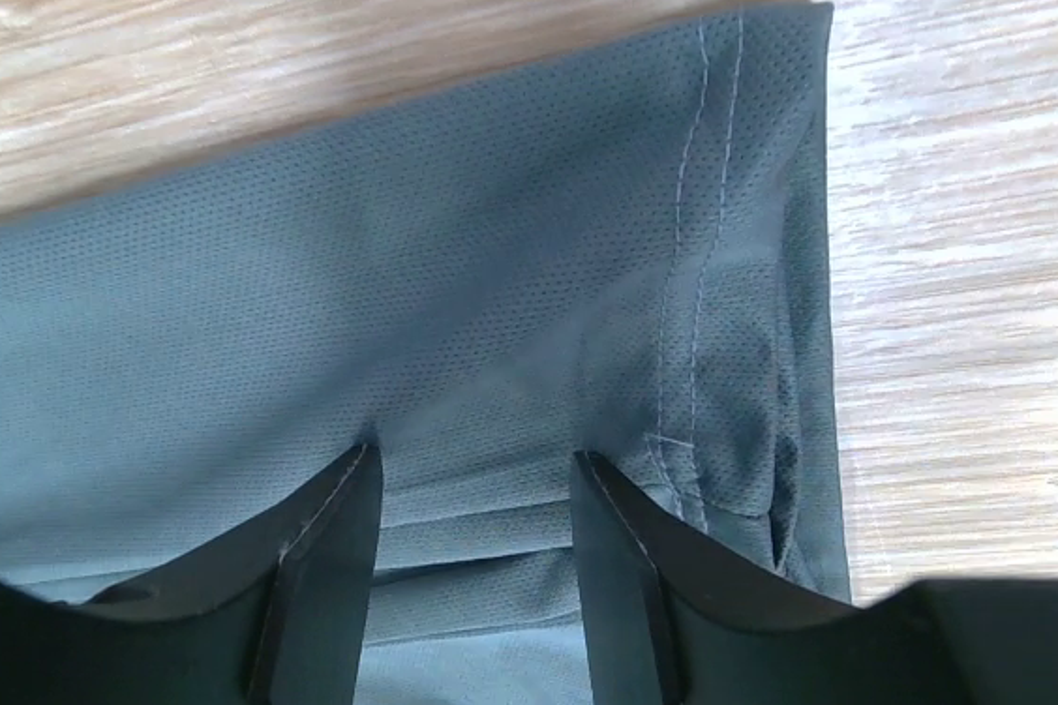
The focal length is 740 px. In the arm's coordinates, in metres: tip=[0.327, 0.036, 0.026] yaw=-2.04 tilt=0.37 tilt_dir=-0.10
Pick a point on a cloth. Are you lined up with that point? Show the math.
Cloth: pixel (496, 274)
Where the gripper would land: (476, 444)
Error right in the picture: about 0.004 m
Error up in the picture: about 0.039 m
Picture right, in the arm's axes = (cos(yaw), sin(yaw)) = (cos(-2.04), sin(-2.04)) = (-0.452, -0.892)
Picture up, in the arm's axes = (-sin(yaw), cos(yaw)) = (0.892, -0.452)
Move = error right * picture right + error up * picture up = 0.004 * (-0.452, -0.892) + 0.039 * (0.892, -0.452) = (0.033, -0.021) m
Goal = tip + move = (0.327, 0.036) + (0.033, -0.021) = (0.360, 0.015) m
Distance to move = sqrt(0.033^2 + (-0.021)^2) = 0.039 m
Lined up (within 0.02 m)? 0.039 >= 0.02, so no
